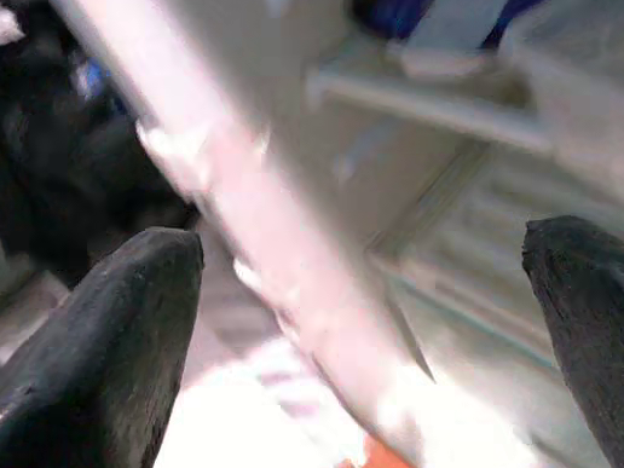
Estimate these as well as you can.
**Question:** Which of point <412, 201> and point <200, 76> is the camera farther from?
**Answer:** point <412, 201>

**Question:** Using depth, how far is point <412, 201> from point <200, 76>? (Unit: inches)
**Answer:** 8.4

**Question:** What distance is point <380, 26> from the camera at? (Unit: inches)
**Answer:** 9.3

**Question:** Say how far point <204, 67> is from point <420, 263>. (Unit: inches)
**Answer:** 8.0

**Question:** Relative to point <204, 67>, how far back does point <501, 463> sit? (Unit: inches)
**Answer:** 8.2

